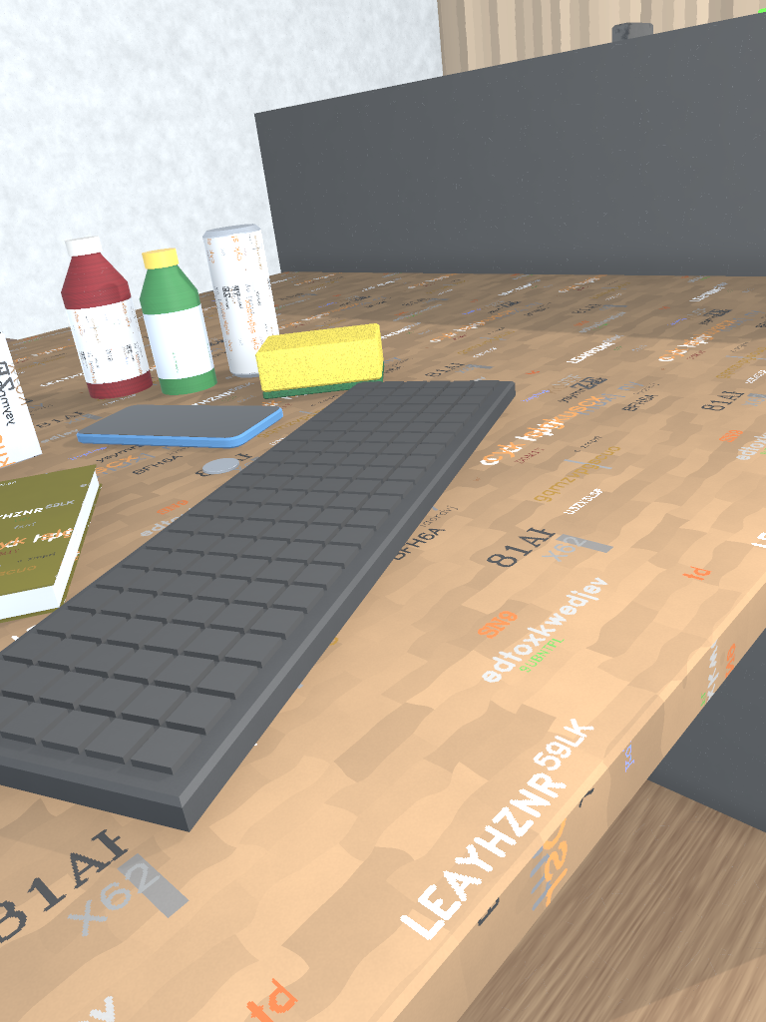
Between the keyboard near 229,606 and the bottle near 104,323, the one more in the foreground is the keyboard.
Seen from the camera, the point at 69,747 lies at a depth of 27 cm.
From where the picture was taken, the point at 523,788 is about 25 cm away.
